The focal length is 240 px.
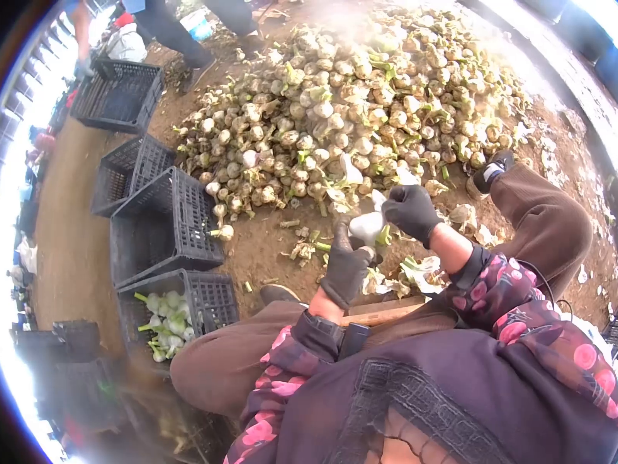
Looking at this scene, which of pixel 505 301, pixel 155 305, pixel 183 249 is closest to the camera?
pixel 505 301

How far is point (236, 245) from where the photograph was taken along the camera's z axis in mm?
795

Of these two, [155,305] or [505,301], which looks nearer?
[505,301]

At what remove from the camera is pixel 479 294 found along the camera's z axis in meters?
0.267

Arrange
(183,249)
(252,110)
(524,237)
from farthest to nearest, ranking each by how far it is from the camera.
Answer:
(252,110) > (183,249) > (524,237)

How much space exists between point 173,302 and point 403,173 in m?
0.900

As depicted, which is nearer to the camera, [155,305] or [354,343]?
[354,343]

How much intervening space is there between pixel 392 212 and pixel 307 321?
0.208 m

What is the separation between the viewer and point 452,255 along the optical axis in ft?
1.010

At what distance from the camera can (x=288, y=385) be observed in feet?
0.906

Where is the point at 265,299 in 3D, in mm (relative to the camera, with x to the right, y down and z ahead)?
(-140, 208, 716)

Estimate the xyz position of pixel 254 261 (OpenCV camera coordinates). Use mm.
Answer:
(-184, 95, 777)

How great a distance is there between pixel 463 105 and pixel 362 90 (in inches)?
13.12

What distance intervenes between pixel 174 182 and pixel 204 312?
39.8 cm

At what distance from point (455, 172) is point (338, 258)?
56.7 centimetres

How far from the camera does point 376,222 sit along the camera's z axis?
0.371m

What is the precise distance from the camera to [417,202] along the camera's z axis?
33.9 cm

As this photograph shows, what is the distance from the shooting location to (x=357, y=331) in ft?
1.069

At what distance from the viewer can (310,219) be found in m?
0.751

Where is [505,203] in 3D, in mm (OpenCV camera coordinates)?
(483, -77, 440)

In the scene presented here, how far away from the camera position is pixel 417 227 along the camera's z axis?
33.8cm

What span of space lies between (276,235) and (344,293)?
0.470 metres
